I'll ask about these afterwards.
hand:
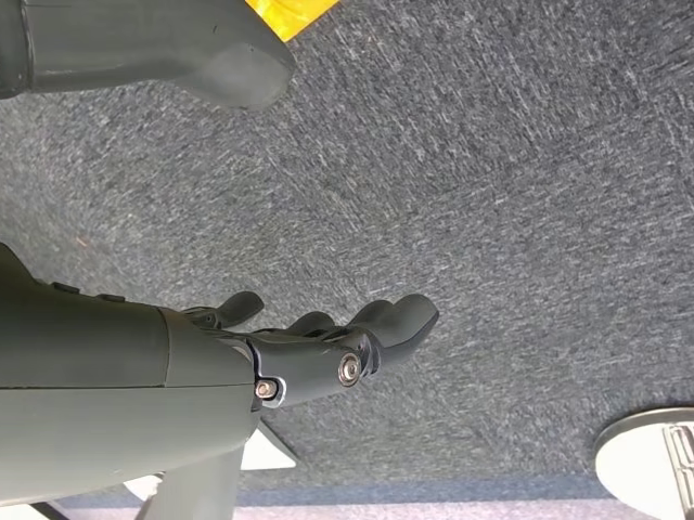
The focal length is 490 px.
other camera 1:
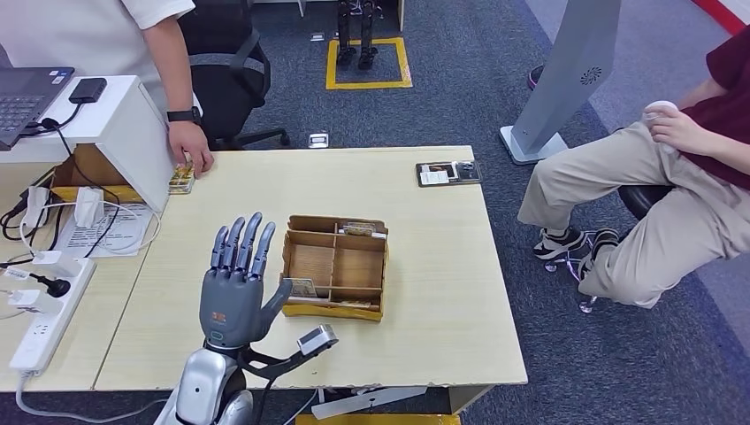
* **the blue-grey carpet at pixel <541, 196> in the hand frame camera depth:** 0.399 m.
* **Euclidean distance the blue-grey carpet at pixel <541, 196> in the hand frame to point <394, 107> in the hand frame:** 0.137 m.
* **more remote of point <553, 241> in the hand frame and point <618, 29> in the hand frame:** Point <553, 241> in the hand frame.
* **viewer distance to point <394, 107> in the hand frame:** 0.381 m.
